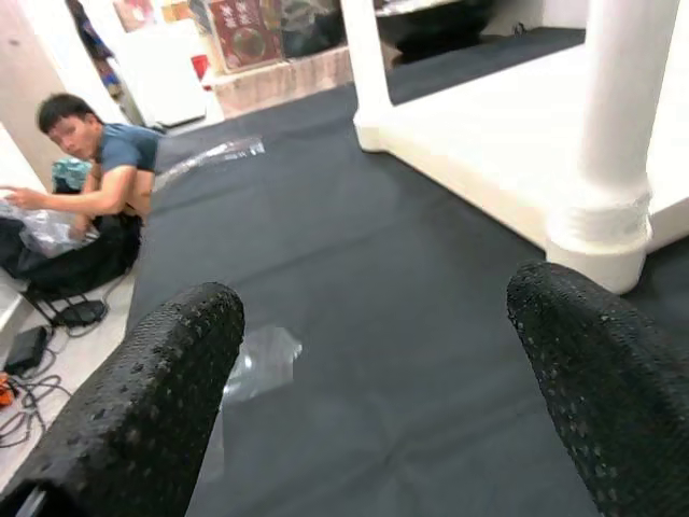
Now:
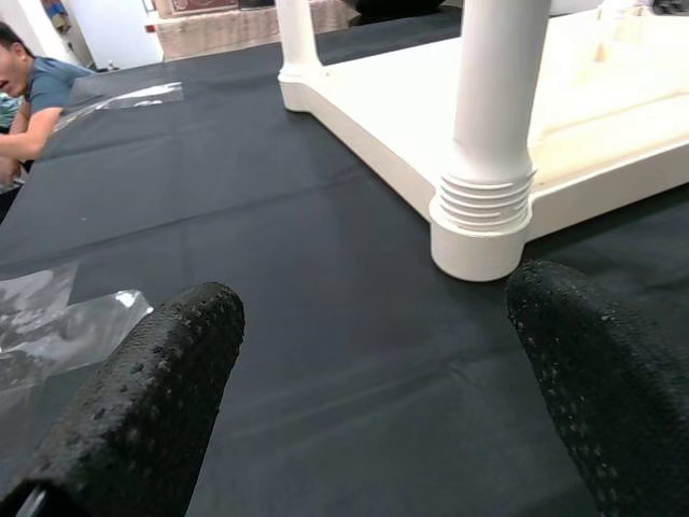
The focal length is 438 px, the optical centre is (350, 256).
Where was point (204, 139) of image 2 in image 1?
[293, 185]
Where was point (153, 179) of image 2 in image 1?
[258, 225]
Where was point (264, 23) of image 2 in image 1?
[309, 71]
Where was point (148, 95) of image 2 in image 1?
[232, 149]
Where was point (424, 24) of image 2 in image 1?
[471, 56]
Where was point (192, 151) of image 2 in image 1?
[286, 196]
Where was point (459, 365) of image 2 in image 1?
hidden
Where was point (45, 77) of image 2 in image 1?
[115, 140]
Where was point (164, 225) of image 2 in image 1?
[282, 266]
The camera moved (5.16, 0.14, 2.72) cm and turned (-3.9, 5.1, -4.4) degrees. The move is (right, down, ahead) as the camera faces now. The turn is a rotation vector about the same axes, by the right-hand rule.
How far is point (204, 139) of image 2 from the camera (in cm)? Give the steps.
Same point in image 1: (293, 185)
Lens distortion: small
Corrected for the turn = (293, 185) rotated by (3.9, -5.1, 4.4) degrees = (259, 147)
Parallax in x = 259 − 204 = 55 px
Pixels from centre = 259 − 350 = -91 px
Depth = (focal length × move right − pixels from centre × move ahead) ÷ parallax = (438 × 5.16 − (-91) × 2.72) ÷ 55 = (2260.08 − (-247.52)) ÷ 55 = 2507.6 ÷ 55 = 45.6 cm
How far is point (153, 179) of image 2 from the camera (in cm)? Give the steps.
Same point in image 1: (258, 225)
Lens distortion: small
Corrected for the turn = (258, 225) rotated by (3.9, -5.1, 4.4) degrees = (219, 185)
Parallax in x = 219 − 153 = 66 px
Pixels from centre = 219 − 350 = -131 px
Depth = (focal length × move right − pixels from centre × move ahead) ÷ parallax = (438 × 5.16 − (-131) × 2.72) ÷ 66 = (2260.08 − (-356.32)) ÷ 66 = 2616.4 ÷ 66 = 39.6 cm
